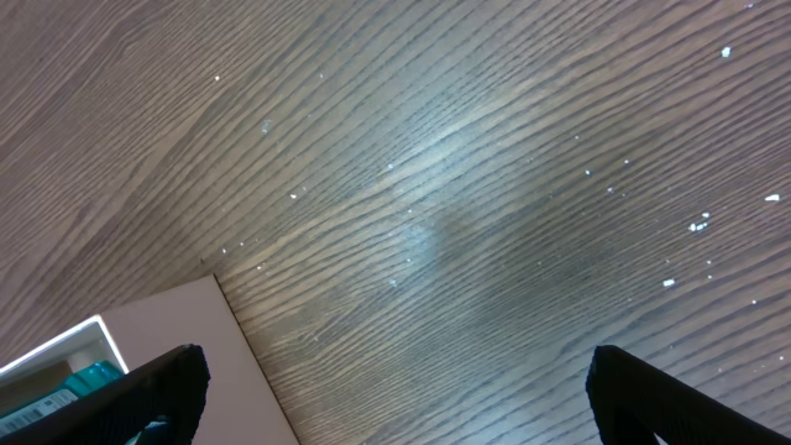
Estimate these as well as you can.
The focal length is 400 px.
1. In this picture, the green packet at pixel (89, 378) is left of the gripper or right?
left
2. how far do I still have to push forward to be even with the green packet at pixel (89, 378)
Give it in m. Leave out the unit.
0.175
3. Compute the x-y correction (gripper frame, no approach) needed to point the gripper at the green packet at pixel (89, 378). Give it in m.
left: 0.256 and down: 0.188
